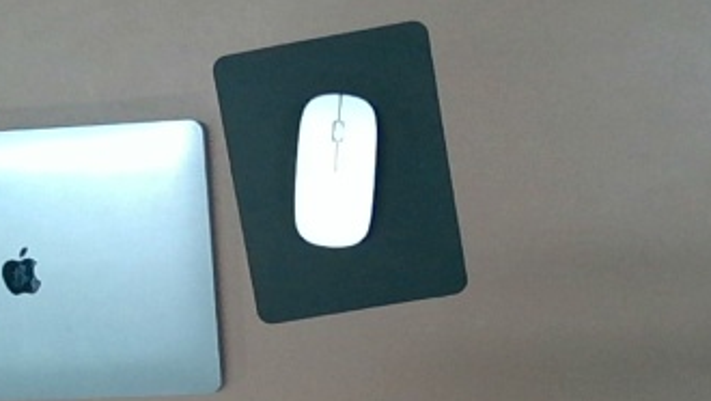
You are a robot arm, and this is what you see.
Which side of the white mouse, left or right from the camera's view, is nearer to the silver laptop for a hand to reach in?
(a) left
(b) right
a
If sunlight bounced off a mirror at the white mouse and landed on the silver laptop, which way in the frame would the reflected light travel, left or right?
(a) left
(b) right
a
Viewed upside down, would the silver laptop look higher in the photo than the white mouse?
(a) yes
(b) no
a
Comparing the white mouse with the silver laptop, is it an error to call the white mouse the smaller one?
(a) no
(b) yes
a
